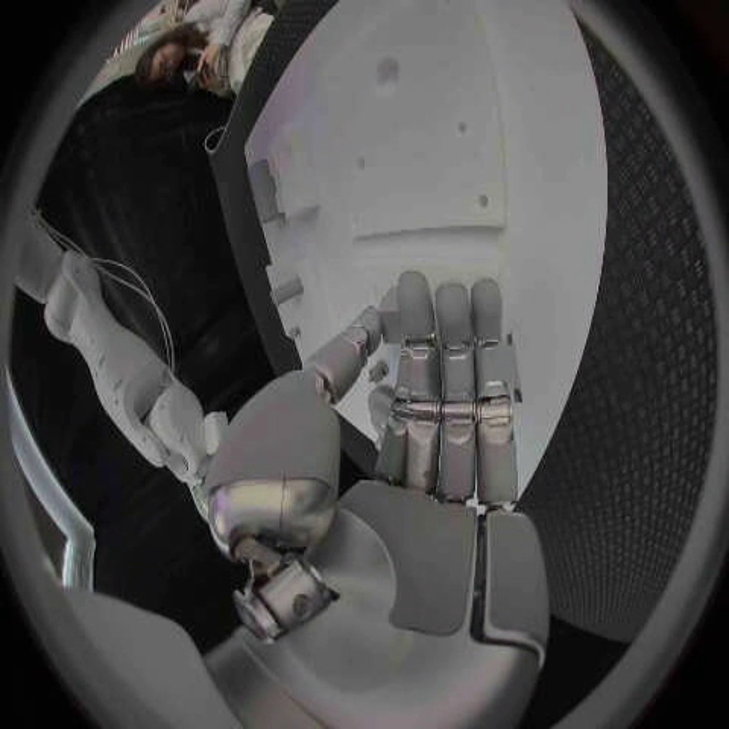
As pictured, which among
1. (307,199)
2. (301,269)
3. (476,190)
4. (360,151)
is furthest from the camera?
(301,269)

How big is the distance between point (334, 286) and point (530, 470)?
0.722 feet

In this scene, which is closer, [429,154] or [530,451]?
[429,154]

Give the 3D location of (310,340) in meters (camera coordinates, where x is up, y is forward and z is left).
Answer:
(0.026, 0.291, 0.082)

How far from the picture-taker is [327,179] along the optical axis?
144 mm

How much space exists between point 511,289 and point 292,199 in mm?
187

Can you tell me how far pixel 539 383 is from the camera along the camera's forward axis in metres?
0.099

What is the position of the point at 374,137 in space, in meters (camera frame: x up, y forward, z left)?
(0.112, 0.100, -0.004)

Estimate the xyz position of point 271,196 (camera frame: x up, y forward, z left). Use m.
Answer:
(0.147, 0.186, 0.106)

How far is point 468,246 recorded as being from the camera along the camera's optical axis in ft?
0.326

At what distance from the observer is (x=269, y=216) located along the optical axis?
0.195 m

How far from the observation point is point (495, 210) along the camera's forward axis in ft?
0.254

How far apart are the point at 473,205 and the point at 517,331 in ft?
0.197

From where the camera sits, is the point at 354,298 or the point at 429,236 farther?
the point at 354,298

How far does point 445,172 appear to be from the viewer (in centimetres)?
8.4

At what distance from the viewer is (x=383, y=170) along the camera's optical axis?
0.350 feet

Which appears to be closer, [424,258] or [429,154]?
[429,154]

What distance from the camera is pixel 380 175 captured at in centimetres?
10.9

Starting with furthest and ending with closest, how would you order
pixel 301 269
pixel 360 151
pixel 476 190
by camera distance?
pixel 301 269 → pixel 360 151 → pixel 476 190

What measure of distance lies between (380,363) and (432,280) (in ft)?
0.292

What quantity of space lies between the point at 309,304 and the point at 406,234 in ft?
0.507

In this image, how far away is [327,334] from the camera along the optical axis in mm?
252
